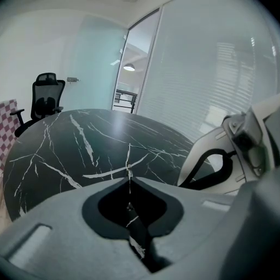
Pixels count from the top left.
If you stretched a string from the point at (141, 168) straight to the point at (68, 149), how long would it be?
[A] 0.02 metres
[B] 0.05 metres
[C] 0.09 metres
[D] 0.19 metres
D
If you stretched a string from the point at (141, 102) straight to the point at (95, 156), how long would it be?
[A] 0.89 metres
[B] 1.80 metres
A
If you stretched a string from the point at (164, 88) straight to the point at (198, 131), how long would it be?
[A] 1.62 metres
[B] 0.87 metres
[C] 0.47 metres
C
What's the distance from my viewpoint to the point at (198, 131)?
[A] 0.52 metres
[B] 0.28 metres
A
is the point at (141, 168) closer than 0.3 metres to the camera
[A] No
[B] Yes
B
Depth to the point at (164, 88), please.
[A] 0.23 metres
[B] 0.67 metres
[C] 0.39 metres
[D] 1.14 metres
B
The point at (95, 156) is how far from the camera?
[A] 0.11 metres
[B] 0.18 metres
B
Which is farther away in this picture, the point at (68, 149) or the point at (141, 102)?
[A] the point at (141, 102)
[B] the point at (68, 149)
A
